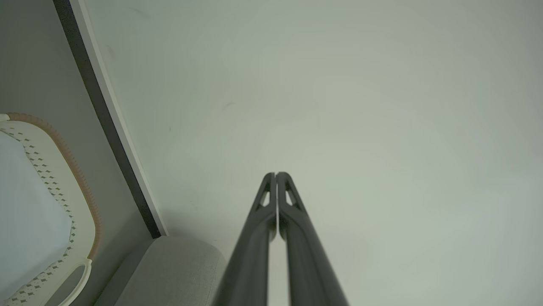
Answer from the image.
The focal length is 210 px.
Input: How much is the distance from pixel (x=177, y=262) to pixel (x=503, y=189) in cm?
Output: 107.4 cm.
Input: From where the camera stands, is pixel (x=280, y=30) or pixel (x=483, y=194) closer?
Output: Pixel (x=280, y=30).
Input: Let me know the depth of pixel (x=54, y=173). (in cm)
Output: 34.9 cm.
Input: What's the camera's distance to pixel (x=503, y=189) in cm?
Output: 64.7 cm.
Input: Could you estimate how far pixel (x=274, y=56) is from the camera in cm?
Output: 48.3 cm.
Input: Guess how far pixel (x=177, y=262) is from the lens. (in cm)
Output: 60.6 cm.
